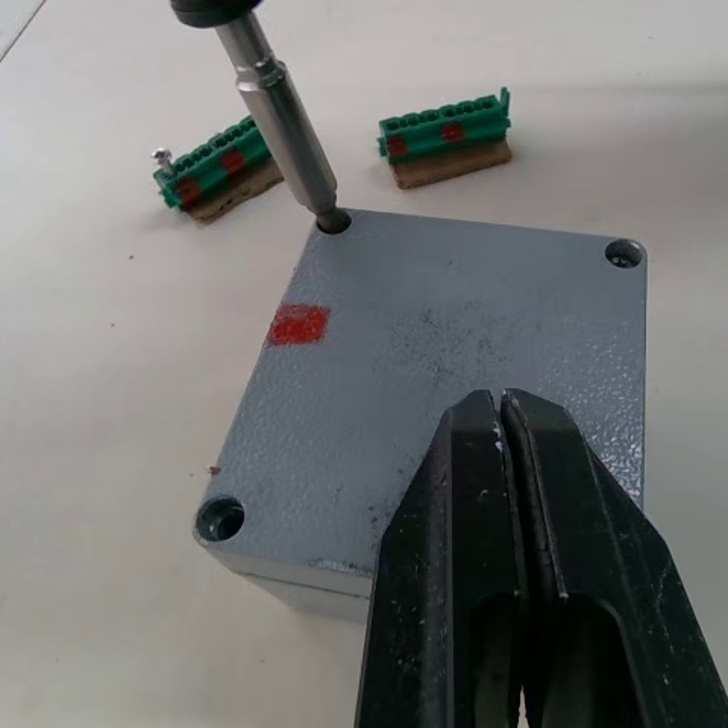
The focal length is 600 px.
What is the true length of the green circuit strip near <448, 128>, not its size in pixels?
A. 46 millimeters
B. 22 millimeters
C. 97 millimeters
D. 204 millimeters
A.
